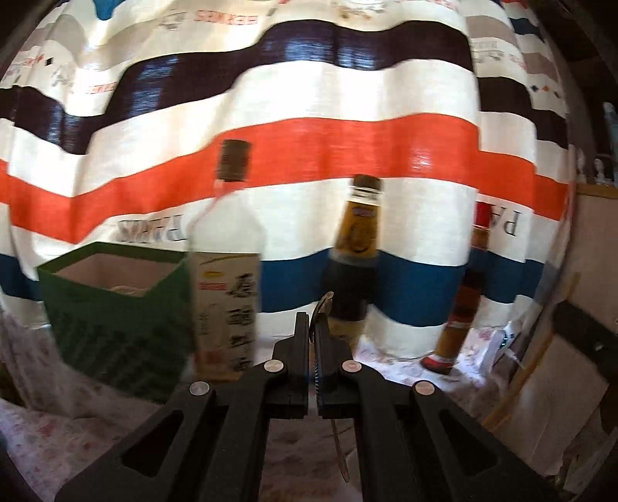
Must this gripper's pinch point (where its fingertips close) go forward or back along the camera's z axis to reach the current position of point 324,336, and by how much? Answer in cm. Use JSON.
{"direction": "back", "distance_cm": 3.3}

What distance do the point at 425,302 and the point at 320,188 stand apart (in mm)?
154

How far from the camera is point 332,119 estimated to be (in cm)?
20.8

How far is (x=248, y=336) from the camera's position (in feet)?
0.713

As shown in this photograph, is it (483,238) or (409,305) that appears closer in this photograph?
(409,305)

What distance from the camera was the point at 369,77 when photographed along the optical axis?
7.69 inches

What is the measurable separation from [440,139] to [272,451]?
408mm

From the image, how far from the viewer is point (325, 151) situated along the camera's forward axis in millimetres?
218

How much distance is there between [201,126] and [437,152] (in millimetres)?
243

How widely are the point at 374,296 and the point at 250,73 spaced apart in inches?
10.65

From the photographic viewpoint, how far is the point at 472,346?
13.35 inches

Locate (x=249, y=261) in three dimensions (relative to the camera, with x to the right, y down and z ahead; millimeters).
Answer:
(-49, 3, 197)

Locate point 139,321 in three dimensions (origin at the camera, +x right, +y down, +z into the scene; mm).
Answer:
(-136, 51, 152)

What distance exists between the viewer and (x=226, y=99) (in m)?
0.202

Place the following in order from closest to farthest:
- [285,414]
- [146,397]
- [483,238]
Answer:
[285,414]
[146,397]
[483,238]

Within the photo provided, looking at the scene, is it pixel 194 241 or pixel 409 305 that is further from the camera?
pixel 409 305

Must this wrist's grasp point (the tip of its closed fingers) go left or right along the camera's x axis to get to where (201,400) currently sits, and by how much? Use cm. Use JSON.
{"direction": "left", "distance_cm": 3.3}

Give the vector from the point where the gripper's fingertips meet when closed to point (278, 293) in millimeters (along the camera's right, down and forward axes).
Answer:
(-32, 4, 129)

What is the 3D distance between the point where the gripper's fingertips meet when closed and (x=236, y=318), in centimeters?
10.2

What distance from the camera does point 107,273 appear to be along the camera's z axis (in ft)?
0.821

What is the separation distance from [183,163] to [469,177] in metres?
0.304

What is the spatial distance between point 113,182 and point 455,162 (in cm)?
35.9

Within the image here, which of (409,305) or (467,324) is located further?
(467,324)

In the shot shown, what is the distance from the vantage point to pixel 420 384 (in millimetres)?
65

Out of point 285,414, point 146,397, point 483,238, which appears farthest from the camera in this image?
point 483,238

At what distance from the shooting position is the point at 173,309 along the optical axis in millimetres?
207

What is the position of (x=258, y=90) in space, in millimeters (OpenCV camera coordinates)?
(-48, -164, 187)
